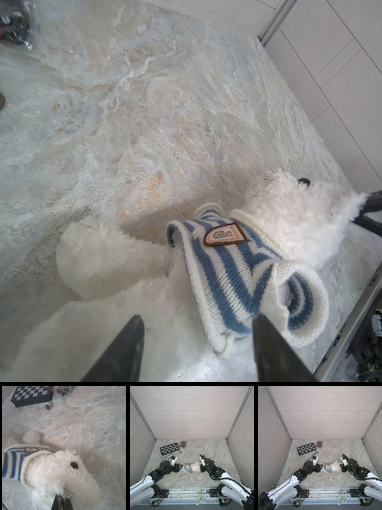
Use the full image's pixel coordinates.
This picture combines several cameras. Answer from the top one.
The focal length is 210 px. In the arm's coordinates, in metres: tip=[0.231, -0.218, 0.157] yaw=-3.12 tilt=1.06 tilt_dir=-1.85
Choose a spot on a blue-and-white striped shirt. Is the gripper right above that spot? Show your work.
Blue-and-white striped shirt: pixel (236, 274)
Where the gripper would land: (123, 332)
Gap right in the image ~ 0.045 m
Gap up in the image ~ 0.030 m
Image right, in the arm's axes = (cos(yaw), sin(yaw)) = (cos(-3.12), sin(-3.12)) = (-1.000, -0.022)
Image up, in the arm's axes = (-sin(yaw), cos(yaw)) = (0.022, -1.000)
Move = gap right * image right + gap up * image up = 0.045 * (-1.000, -0.022) + 0.030 * (0.022, -1.000) = (-0.044, -0.031) m
Goal = tip + move = (0.231, -0.218) + (-0.044, -0.031) = (0.187, -0.249) m
Distance to move = sqrt((-0.044)**2 + (-0.031)**2) = 0.054 m
Lined up (within 0.02 m)? 0.054 >= 0.02, so no
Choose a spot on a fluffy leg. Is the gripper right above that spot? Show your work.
Fluffy leg: pixel (107, 261)
Where the gripper would land: (123, 332)
Gap right in the image ~ -0.032 m
Gap up in the image ~ 0.048 m
Image right, in the arm's axes = (cos(yaw), sin(yaw)) = (cos(-3.12), sin(-3.12)) = (-1.000, -0.022)
Image up, in the arm's axes = (-sin(yaw), cos(yaw)) = (0.022, -1.000)
Move = gap right * image right + gap up * image up = -0.032 * (-1.000, -0.022) + 0.048 * (0.022, -1.000) = (0.033, -0.047) m
Goal = tip + move = (0.231, -0.218) + (0.033, -0.047) = (0.264, -0.265) m
Distance to move = sqrt(0.033**2 + (-0.047)**2) = 0.057 m
Lined up (within 0.02 m)? 0.057 >= 0.02, so no
